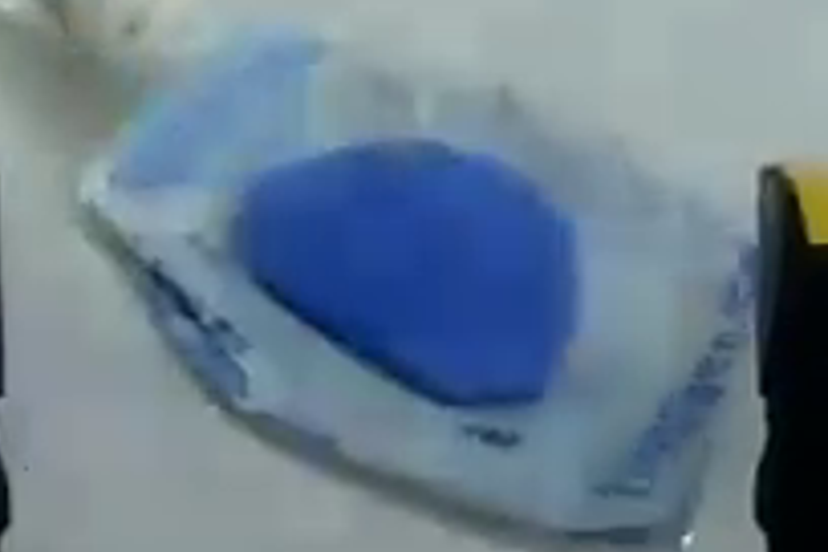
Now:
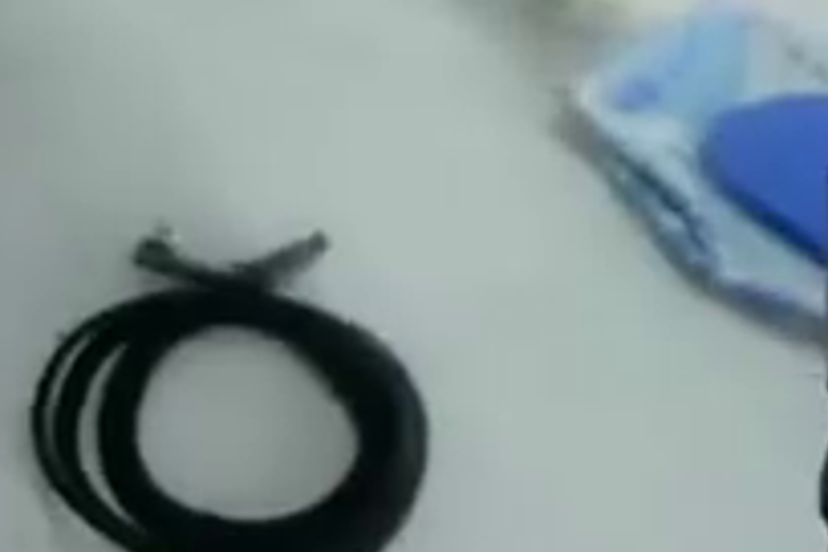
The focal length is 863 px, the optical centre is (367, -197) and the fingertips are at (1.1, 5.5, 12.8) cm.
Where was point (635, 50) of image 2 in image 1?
[151, 116]
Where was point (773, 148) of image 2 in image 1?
[319, 220]
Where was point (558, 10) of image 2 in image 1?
[95, 72]
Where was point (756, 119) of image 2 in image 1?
[301, 184]
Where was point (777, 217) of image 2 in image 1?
[312, 312]
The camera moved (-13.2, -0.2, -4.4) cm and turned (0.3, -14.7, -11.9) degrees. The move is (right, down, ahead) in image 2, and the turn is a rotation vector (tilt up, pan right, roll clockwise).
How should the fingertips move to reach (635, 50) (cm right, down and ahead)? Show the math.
In image 1: (151, 116)
Lens distortion: too large to triangulate
Depth by eye ≈ 33.0 cm
Right of the camera ≈ 10.9 cm
Down from the camera ≈ 10.1 cm
Offset = (right, down, depth) - fingertips = (10.9, 10.1, 33.0) - (1.1, 5.5, 12.8) = (9.8, 4.6, 20.2) cm
Would closing now pinch that exact spot? no
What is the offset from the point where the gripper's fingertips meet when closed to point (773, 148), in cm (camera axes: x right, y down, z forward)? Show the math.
In image 1: (319, 220)
Lens distortion: too large to triangulate
Depth by eye ≈ 28.0 cm
Right of the camera ≈ 15.2 cm
Down from the camera ≈ 13.0 cm
Offset = (right, down, depth) - fingertips = (15.2, 13.0, 28.0) - (1.1, 5.5, 12.8) = (14.1, 7.5, 15.2) cm
Would closing now pinch that exact spot? no
